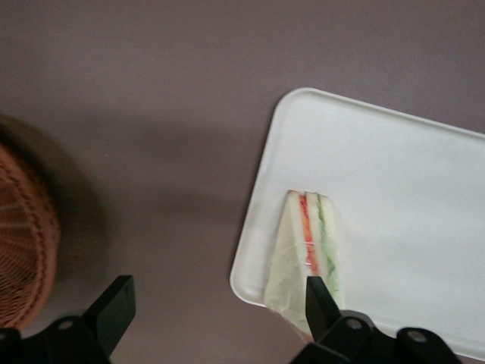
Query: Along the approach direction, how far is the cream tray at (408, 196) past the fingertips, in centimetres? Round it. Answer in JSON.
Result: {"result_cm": 18}
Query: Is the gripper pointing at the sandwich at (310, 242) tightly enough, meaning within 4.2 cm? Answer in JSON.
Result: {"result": false}
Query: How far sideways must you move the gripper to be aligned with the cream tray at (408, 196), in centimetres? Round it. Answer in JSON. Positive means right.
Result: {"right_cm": 20}
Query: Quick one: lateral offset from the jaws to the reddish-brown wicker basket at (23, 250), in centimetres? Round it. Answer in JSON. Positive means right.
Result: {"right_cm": -26}
